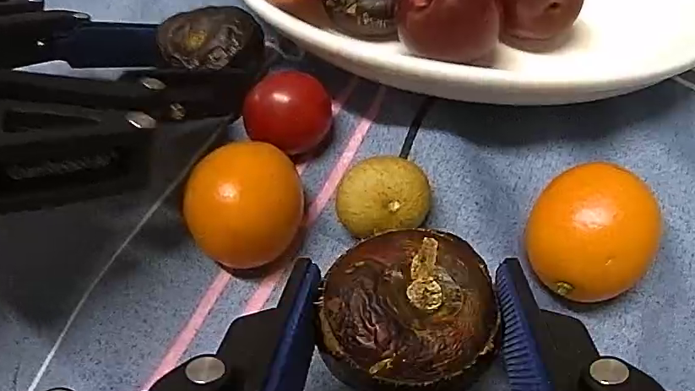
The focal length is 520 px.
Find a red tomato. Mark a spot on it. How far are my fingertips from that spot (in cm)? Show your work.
Where the fingertips would meet: at (413, 283), depth ≈ 12.9 cm
Red tomato: at (286, 112), depth ≈ 16.7 cm
Forward = object depth - fingertip depth = 16.7 - 12.9 = 3.8 cm
Right of the fingertips ≈ -4.1 cm
Down from the fingertips ≈ -4.6 cm
Straight-line distance = √(forward² + right² + down²) = √(3.8² + (-4.1)² + (-4.6)²) = 7.2 cm
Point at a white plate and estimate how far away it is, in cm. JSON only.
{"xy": [657, 17], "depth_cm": 22.2}
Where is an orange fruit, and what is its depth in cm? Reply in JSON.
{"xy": [591, 238], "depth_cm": 12.4}
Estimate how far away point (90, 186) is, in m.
0.11
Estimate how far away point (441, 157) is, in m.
0.17
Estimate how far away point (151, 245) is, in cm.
15.5
